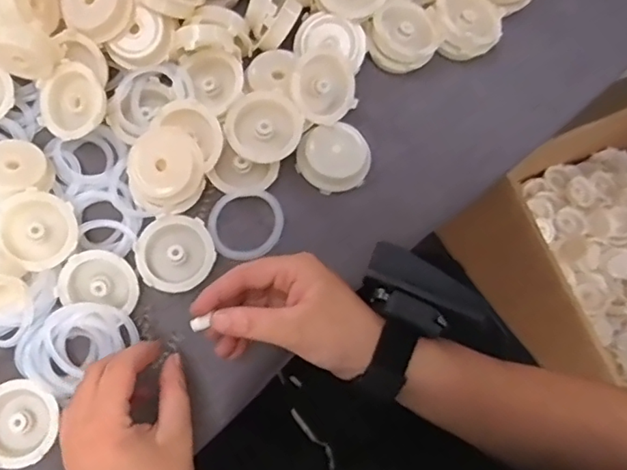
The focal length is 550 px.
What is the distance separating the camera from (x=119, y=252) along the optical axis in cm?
37.0

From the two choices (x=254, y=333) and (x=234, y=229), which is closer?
(x=254, y=333)

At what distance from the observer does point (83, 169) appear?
0.390m

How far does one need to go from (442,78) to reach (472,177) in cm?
8.5

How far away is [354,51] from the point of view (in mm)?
421

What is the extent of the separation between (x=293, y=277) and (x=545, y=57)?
0.974 feet

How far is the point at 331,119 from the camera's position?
0.402 m

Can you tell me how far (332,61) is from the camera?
402mm

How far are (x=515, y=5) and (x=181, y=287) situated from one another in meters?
0.342

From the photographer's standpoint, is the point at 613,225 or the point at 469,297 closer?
the point at 469,297

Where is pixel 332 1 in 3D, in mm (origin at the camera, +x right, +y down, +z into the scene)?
(13, -173, 406)

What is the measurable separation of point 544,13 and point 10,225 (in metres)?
0.446

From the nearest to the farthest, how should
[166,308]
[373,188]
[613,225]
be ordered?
1. [166,308]
2. [373,188]
3. [613,225]

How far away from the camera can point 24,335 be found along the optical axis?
1.133 feet

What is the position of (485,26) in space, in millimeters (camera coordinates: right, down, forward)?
(130, -162, 439)

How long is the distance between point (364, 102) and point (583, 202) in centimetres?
72.7

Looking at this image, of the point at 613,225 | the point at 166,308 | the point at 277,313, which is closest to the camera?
the point at 277,313

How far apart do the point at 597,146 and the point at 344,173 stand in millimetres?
974

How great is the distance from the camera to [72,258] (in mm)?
354

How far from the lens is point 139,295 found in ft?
1.208

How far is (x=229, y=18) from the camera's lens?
15.75 inches

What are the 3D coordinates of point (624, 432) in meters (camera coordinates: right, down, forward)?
(0.173, 0.111, 0.335)
